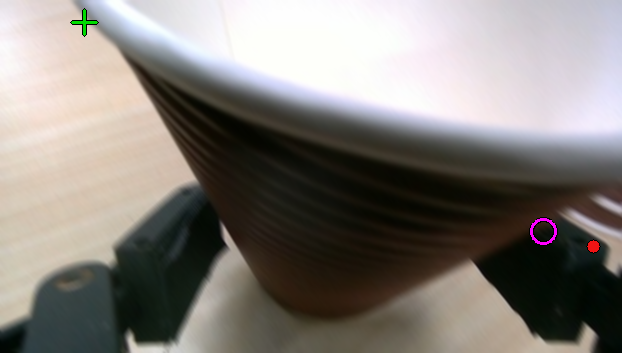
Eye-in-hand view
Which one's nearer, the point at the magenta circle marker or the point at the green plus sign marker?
The point at the magenta circle marker
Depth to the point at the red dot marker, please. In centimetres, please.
Approx. 6.3 cm
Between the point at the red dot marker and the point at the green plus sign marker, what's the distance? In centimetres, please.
Approx. 28.8 cm
